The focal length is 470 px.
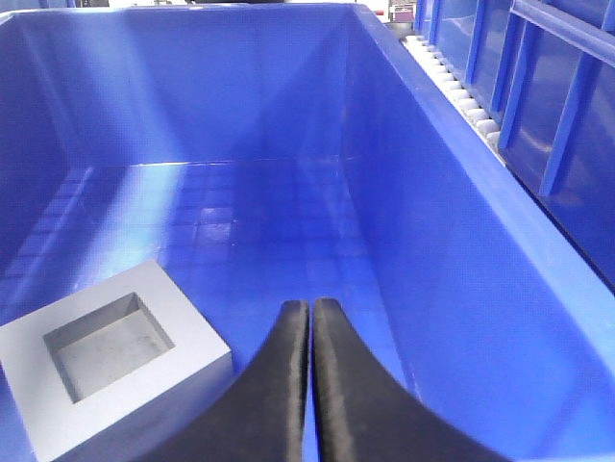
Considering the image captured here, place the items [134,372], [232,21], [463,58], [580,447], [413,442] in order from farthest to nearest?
[463,58], [232,21], [134,372], [580,447], [413,442]

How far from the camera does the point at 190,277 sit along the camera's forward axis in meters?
0.391

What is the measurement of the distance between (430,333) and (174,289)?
0.147 m

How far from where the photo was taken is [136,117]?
51.5cm

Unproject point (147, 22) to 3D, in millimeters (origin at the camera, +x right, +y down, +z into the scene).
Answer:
(-153, -186, 461)

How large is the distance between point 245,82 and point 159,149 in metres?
0.128

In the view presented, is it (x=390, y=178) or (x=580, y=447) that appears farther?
(x=390, y=178)

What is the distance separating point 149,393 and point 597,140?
0.382 m

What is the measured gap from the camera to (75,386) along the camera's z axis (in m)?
0.237

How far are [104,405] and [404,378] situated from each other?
0.592 ft

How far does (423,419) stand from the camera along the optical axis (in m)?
0.068

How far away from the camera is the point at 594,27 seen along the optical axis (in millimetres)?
379

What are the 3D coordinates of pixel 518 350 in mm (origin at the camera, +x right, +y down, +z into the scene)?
(76, 48, 171)

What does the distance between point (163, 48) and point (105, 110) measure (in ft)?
0.314

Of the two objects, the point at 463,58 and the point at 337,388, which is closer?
the point at 337,388

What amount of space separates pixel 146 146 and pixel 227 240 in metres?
0.180

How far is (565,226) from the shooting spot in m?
0.441

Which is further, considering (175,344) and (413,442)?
(175,344)

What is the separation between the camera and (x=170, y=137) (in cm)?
53.1

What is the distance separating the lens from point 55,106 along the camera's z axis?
499 millimetres

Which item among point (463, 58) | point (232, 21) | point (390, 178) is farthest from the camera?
point (463, 58)

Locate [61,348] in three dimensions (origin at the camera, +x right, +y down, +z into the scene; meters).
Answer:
(-0.131, 0.071, 0.256)

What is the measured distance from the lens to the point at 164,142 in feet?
1.753
